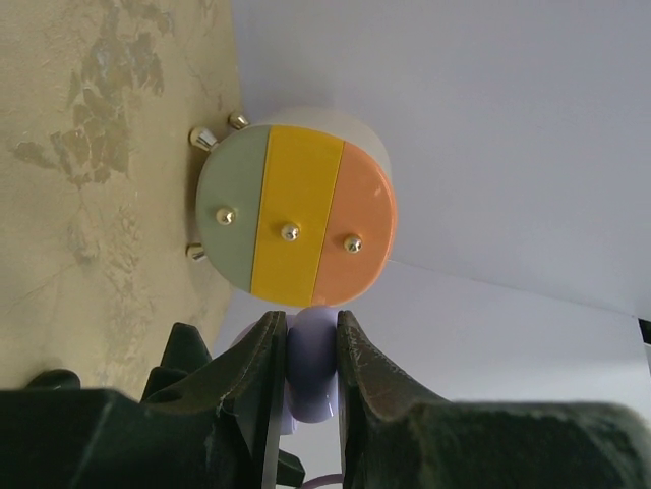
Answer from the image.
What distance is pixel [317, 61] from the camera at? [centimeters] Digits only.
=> 53.7
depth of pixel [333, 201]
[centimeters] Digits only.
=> 44.3
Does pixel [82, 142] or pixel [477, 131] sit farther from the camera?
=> pixel [477, 131]
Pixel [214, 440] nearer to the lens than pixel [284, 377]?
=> yes
